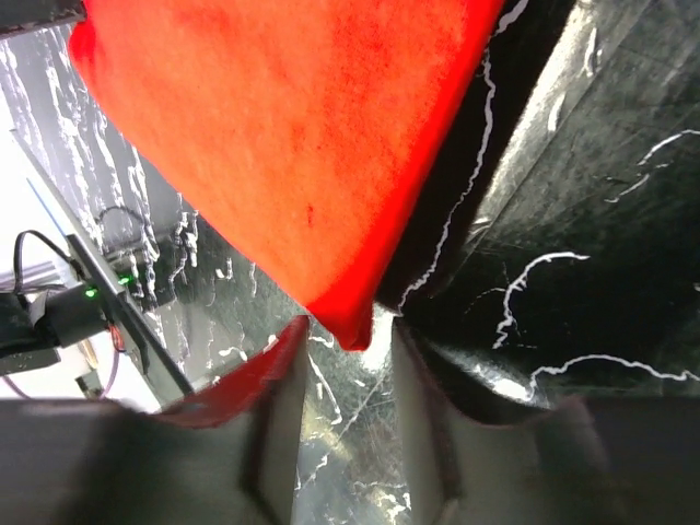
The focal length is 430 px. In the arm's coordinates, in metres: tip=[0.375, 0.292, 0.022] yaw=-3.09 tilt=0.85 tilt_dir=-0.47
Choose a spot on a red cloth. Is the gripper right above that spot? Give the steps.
Red cloth: pixel (295, 117)
Going straight down, the gripper lands at: (349, 322)
Gap right in the picture ≈ -0.023 m
Gap up in the picture ≈ 0.066 m
Picture right, in the arm's axes = (cos(yaw), sin(yaw)) = (cos(-3.09), sin(-3.09)) = (-0.999, -0.052)
Picture up, in the arm's axes = (-sin(yaw), cos(yaw)) = (0.052, -0.999)
Move = gap right × picture right + gap up × picture up = -0.023 × (-0.999, -0.052) + 0.066 × (0.052, -0.999) = (0.026, -0.065) m
Target = tip + move = (0.375, 0.292) + (0.026, -0.065) = (0.401, 0.227) m
Length of the move = √(0.026² + (-0.065)²) = 0.070 m
Lined up (within 0.02 m)? 0.070 ≥ 0.02, so no
